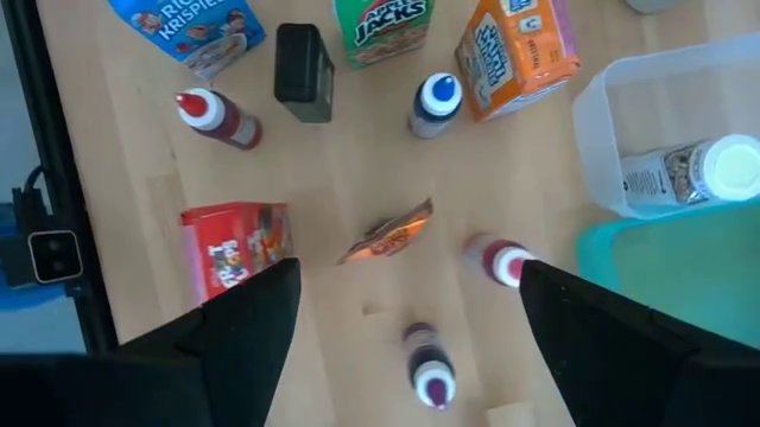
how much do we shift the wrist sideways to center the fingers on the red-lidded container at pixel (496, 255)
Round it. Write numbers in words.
Right: seven centimetres
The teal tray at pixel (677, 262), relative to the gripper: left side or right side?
Right
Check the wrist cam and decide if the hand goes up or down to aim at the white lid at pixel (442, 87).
Up
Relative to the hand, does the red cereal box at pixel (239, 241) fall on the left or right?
Left
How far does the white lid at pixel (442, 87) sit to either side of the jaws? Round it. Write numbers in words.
Right: three centimetres
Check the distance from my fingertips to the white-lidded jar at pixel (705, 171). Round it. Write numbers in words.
Twenty-six centimetres
